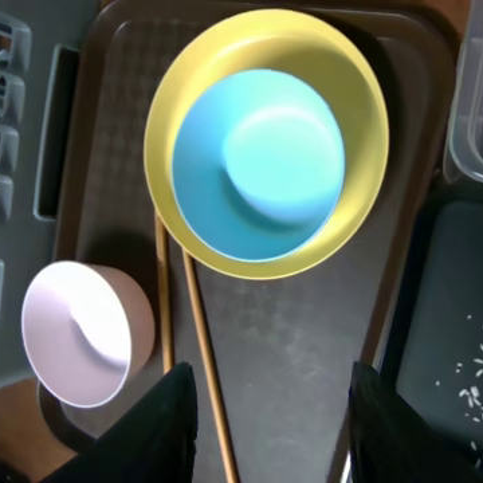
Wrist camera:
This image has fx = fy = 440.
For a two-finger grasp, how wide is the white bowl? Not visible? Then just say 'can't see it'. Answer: Approximately 11.7cm
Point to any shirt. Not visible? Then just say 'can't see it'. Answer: can't see it
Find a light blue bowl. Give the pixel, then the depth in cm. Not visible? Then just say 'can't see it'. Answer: (259, 160), 32.0cm
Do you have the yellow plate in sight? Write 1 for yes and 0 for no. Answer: 1
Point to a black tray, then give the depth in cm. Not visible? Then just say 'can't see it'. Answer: (447, 309), 27.9cm
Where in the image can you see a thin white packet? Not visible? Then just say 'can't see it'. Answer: can't see it
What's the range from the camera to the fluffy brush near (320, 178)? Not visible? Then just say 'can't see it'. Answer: can't see it
